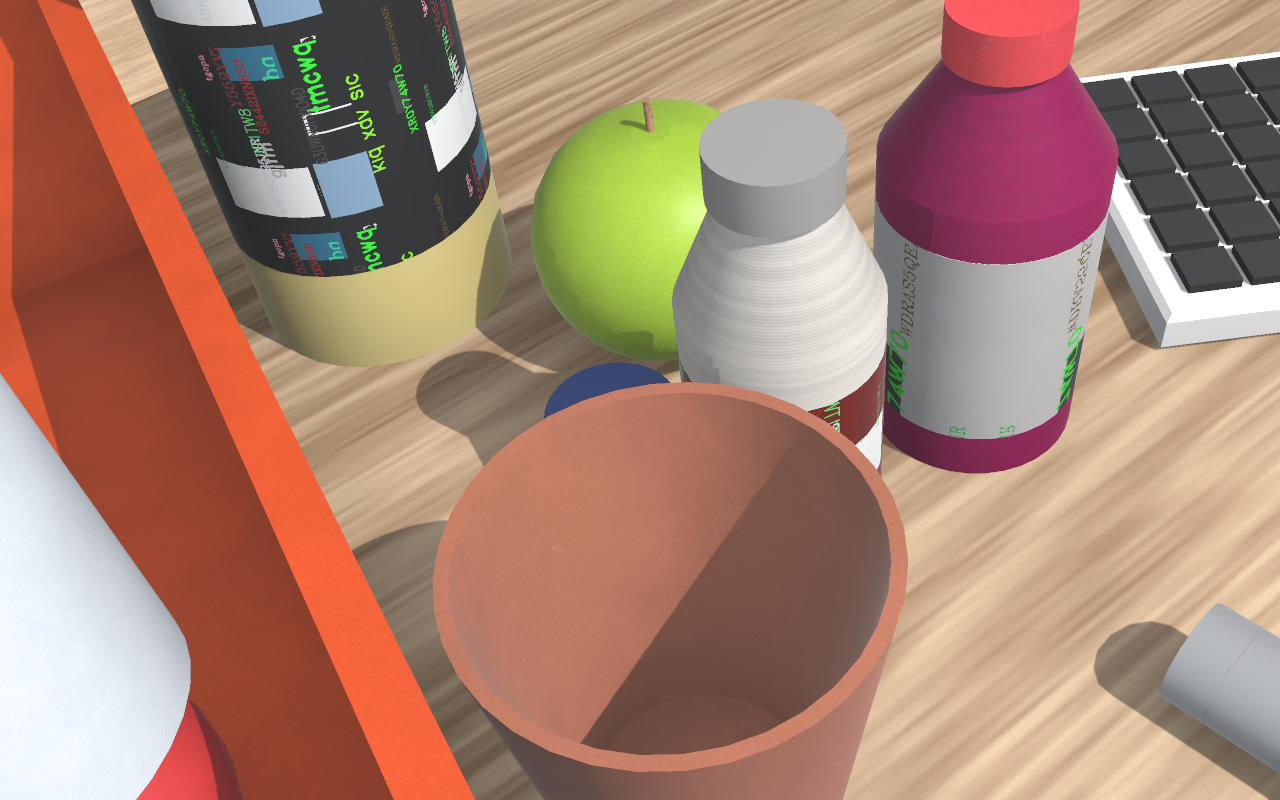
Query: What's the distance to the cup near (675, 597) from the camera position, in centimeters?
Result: Its depth is about 30.7 cm.
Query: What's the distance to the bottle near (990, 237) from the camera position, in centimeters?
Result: Its depth is about 31.1 cm.
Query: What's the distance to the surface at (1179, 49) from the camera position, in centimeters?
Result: Its depth is about 50.6 cm.
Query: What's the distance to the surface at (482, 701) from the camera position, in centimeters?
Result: Its depth is about 22.3 cm.
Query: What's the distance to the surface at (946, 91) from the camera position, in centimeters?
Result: Its depth is about 30.8 cm.
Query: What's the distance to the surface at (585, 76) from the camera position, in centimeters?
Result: Its depth is about 53.9 cm.
